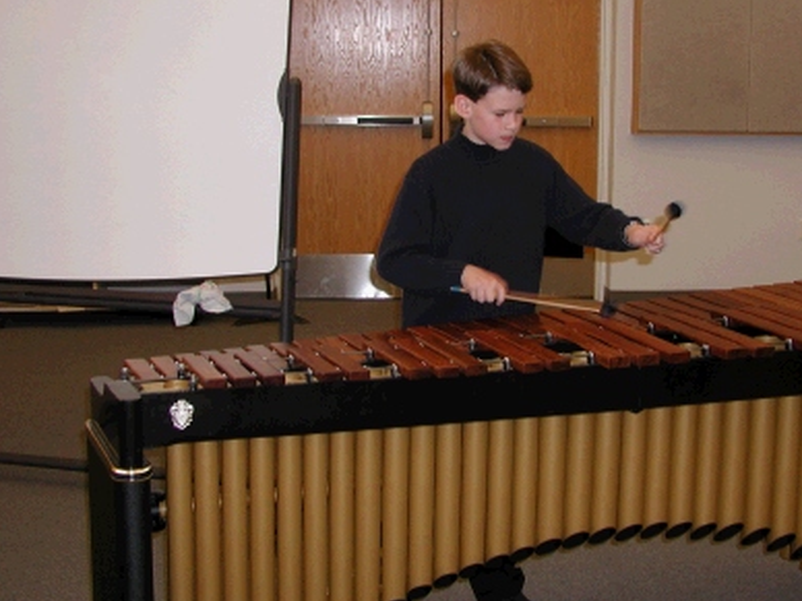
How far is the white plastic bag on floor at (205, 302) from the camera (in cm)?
296.5
